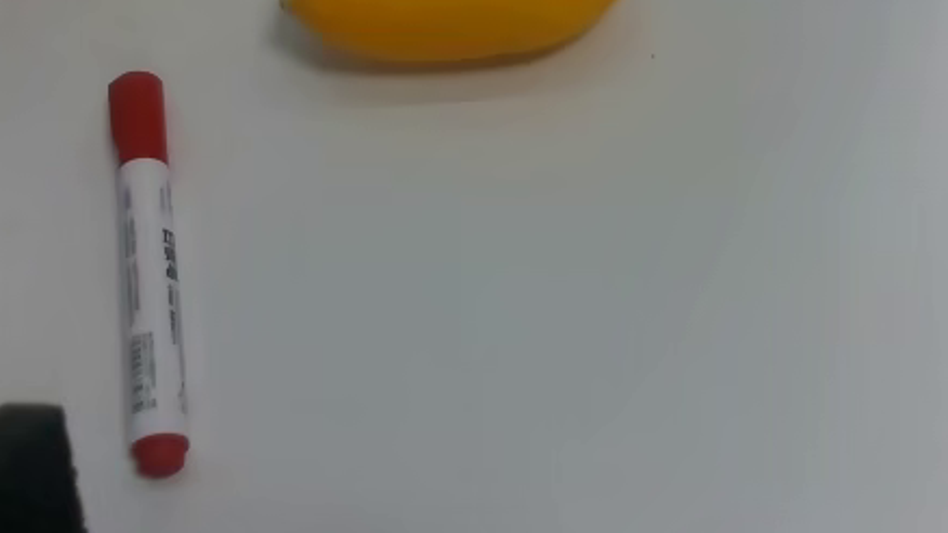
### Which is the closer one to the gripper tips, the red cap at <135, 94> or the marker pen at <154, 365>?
marker pen

